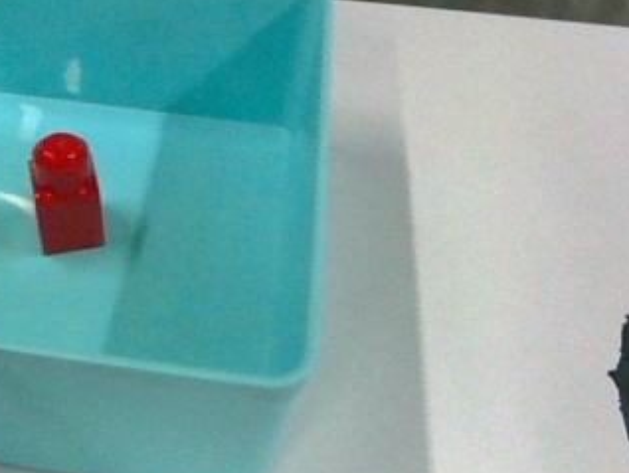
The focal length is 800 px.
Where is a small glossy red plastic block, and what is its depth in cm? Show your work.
Position in the image: (64, 179)
Opposite edges: (35, 197), (97, 186)
Apparent size = √((97 - 35)² + (197 - 186)²) = 63 px
True size ≈ 2.9 cm
Distance = focal length · true size / apparent size = 800 · 2.9 / 63 = 36.8 cm
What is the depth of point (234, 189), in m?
0.428
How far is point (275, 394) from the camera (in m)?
0.229
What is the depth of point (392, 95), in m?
0.496
